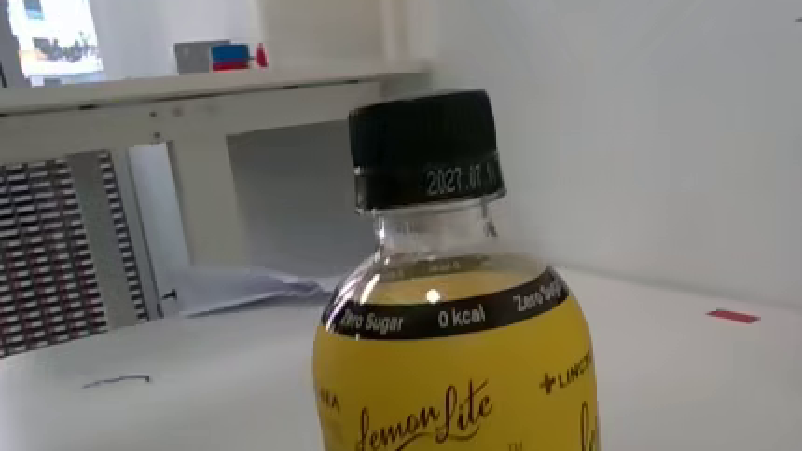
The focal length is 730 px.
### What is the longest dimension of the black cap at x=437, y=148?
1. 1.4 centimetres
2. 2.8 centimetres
2.

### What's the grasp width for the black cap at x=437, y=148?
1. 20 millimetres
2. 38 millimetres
1.

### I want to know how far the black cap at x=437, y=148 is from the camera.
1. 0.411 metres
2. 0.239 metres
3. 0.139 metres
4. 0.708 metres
3.

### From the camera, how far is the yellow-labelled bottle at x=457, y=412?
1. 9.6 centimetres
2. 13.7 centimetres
2.

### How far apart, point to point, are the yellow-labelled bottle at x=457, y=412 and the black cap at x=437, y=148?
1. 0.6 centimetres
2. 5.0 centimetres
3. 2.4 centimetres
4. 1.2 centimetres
2.

